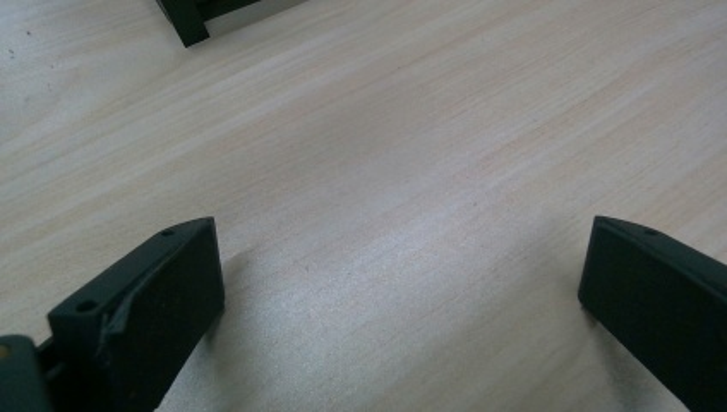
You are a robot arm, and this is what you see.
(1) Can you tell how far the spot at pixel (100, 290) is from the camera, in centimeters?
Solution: 5.7 centimeters
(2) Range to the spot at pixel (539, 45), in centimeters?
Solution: 14.2 centimeters
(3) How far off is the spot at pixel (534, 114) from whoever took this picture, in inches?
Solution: 5.0 inches
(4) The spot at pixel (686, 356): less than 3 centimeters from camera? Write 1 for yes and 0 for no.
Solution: 0
